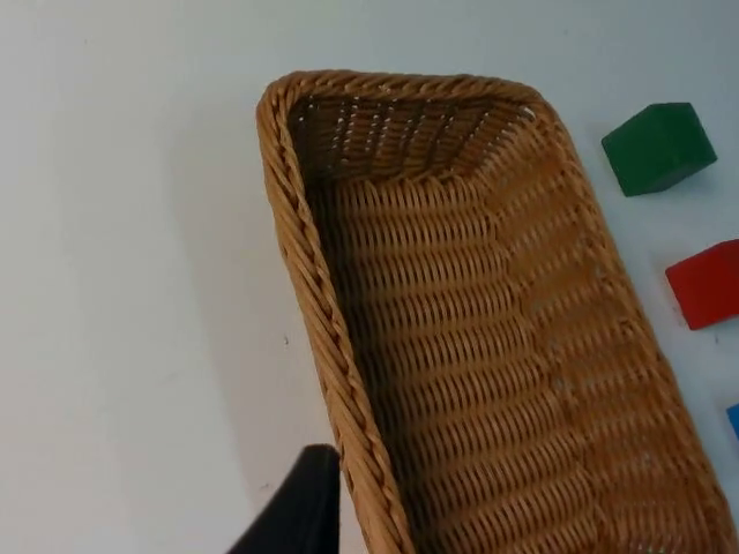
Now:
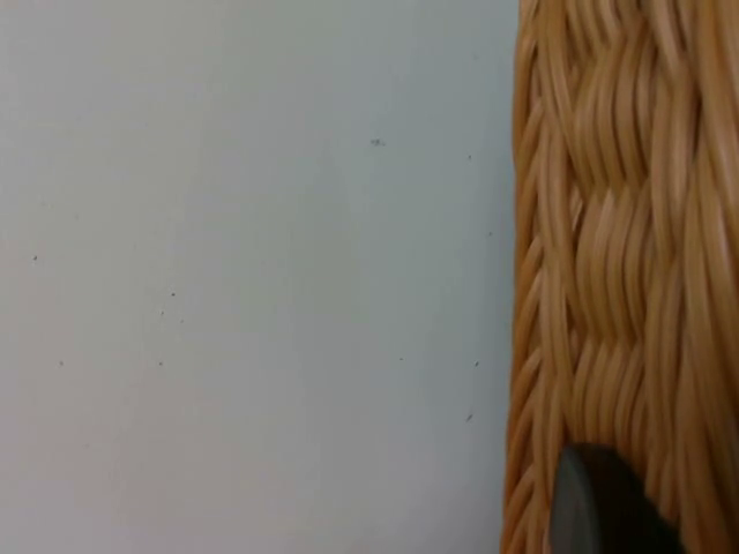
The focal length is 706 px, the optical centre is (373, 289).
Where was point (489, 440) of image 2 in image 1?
out of view
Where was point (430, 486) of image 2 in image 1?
out of view
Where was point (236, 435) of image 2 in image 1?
out of view
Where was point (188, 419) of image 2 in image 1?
out of view
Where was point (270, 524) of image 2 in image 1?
out of view
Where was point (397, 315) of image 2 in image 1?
out of view
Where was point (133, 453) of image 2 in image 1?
out of view
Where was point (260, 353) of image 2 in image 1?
out of view
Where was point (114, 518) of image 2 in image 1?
out of view
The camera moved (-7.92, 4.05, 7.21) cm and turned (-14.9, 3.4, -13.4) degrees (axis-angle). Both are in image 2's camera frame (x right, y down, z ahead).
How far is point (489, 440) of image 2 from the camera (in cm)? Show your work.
Match in image 1: out of view, so can't triangulate
Depth ≈ 29.4 cm
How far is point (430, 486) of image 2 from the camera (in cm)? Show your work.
Match in image 1: out of view, so can't triangulate
Depth ≈ 27.7 cm
